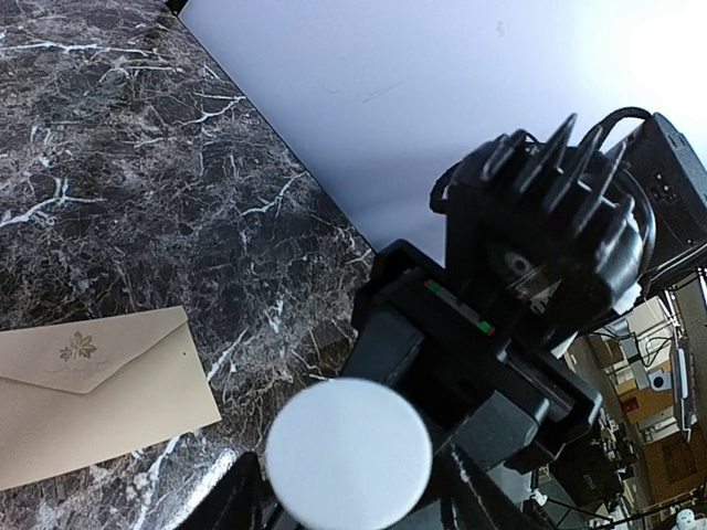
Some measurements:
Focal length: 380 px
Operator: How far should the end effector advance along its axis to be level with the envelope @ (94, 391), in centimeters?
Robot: 10.9 centimeters
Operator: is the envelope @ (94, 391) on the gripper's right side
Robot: no
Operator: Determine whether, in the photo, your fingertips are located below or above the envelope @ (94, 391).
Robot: below
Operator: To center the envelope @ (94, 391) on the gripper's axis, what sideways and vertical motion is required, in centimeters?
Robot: 19.0 centimeters left, then 9.2 centimeters down
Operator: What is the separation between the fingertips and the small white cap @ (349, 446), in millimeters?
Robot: 44 millimeters
